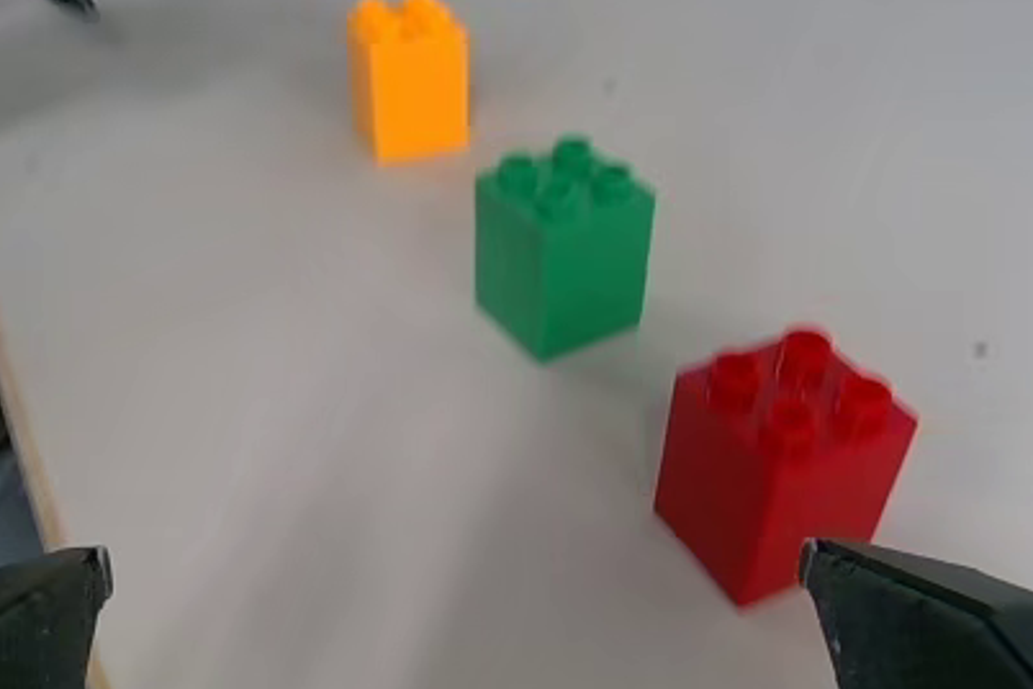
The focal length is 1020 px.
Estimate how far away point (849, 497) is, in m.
0.18
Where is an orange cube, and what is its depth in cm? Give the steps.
Position in the image: (409, 52)
Edges: (353, 76), (466, 72)
Apparent size = √((466 - 353)² + (76 - 72)²) = 113 px
Real size ≈ 3.4 cm
Depth = focal length × real size / apparent size = 1020 × 3.4 / 113 = 30.7 cm
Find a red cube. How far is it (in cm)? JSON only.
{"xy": [785, 443], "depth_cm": 16.9}
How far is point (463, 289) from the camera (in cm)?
27.2
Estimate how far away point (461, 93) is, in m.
0.31
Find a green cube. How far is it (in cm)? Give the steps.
Position in the image: (564, 219)
Edges: (565, 140), (565, 350)
Apparent size = 350 - 140 = 210 px
Real size ≈ 4.9 cm
Depth = focal length × real size / apparent size = 1020 × 4.9 / 210 = 23.8 cm
